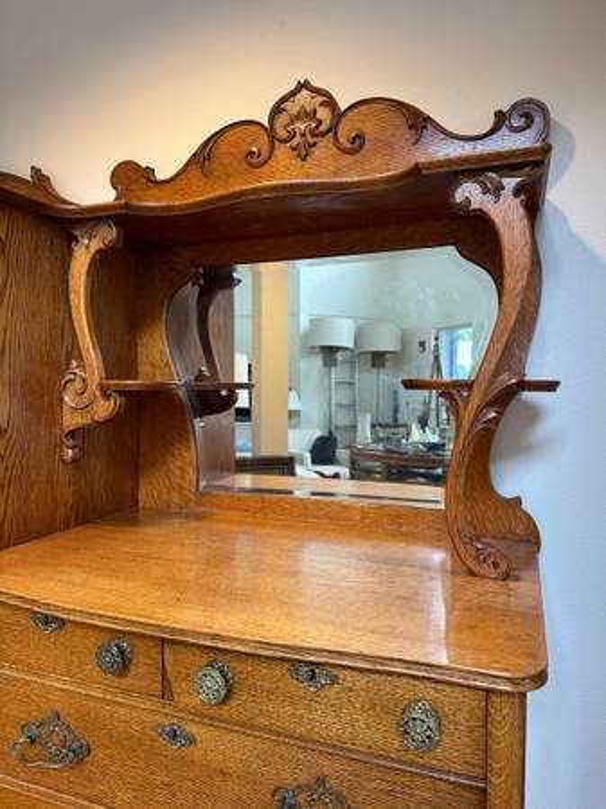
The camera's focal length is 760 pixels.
The carved s-scroll bracket near (493, 382) sits 1033mm from the camera.
In this image, the depth of the carved pediment top near (331, 148) is roughly 1167mm.
Seen from the camera, of the surface at (35, 99) and the serpentine drawer front near (335, 707) the further one is the surface at (35, 99).
The distance between the lens and the surface at (391, 150) is 1141mm.
Measured in 3D, the distance from the serpentine drawer front near (335, 707) to the carved s-scroll bracket near (493, 382) is 466mm.
